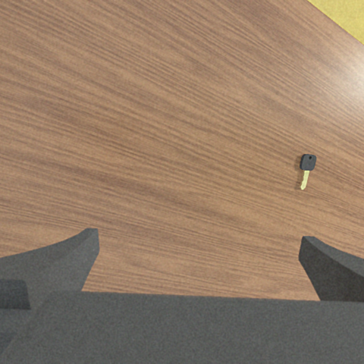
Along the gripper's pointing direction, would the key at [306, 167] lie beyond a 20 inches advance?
No.

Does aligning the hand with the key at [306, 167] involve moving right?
Yes.

